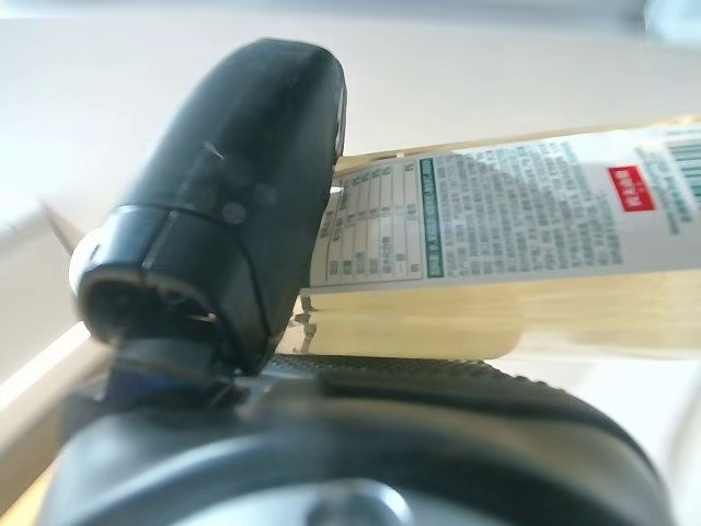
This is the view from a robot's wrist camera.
farther from camera: the spot at pixel <203, 52> or the spot at pixel <428, 139>?
The spot at pixel <203, 52>

Check: the spot at pixel <354, 111> nearer than 36 centimeters to camera? Reply YES or NO.
YES

How far is it from the spot at pixel <428, 139> over to the spot at pixel <203, 52>? Answer in centimetres.
Roughly 18.1 centimeters

